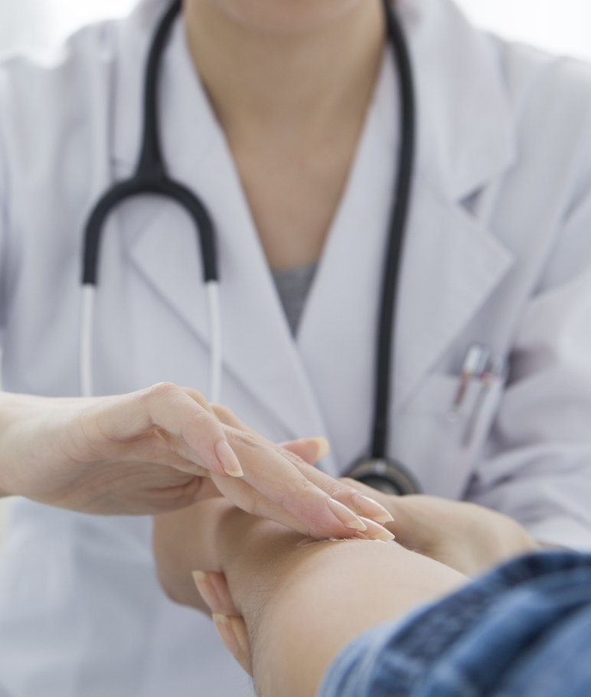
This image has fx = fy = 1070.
**Question:** In three-dimensional space, how far apart are the stethoscope chest piece seen at (384, 476) and the pen in pocket seen at (482, 396), in cm? Reply in plain English.
**Answer:** Measured point to point, the stethoscope chest piece seen at (384, 476) and the pen in pocket seen at (482, 396) are 9.3 cm apart.

**Question:** How far does the pen in pocket seen at (482, 396) lie from the point of view of this shot, in cm? Reply in plain English.
**Answer:** In this image, the depth of the pen in pocket seen at (482, 396) is roughly 76.0 cm.

**Question:** Let me know the depth of the stethoscope chest piece seen at (384, 476). Answer in cm. Reply in plain English.
**Answer:** From the lens, the stethoscope chest piece seen at (384, 476) is about 73.7 cm away.

